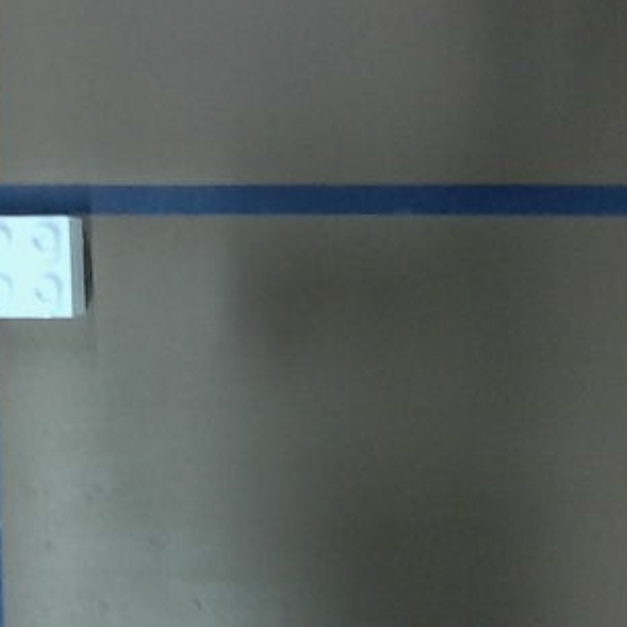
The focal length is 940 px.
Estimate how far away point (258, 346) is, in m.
0.32
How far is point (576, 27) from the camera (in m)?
0.30
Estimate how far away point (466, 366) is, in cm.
31.6
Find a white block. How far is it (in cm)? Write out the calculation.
Position in the image: (31, 276)
Edge pixels: (28, 217), (28, 317)
Apparent span = 317 - 217 = 100 px
Real span ~ 3.2 cm
Distance = focal length * real span / apparent span = 940 * 3.2 / 100 = 30.1 cm
